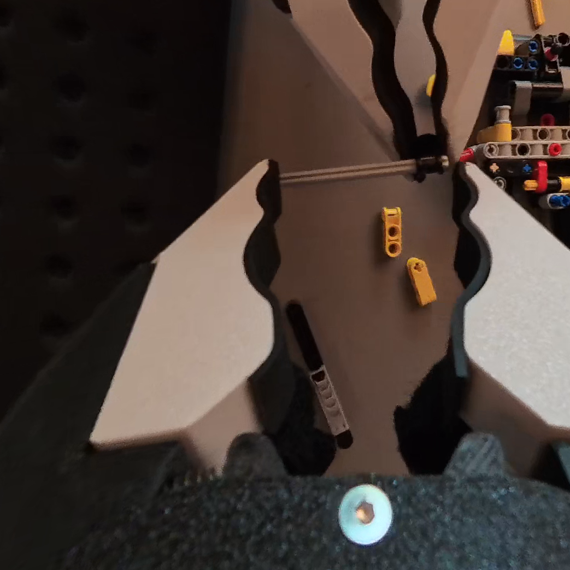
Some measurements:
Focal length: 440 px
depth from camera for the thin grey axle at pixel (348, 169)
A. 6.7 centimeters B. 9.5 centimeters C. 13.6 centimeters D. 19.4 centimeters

C

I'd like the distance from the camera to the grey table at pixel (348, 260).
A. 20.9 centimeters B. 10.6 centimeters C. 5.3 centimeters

A

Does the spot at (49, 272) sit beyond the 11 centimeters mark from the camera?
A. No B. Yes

B

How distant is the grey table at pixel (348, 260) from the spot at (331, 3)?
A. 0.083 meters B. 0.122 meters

B

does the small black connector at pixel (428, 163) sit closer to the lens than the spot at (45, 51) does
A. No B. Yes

B

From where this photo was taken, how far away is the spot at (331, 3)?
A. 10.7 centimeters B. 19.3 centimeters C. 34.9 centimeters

A

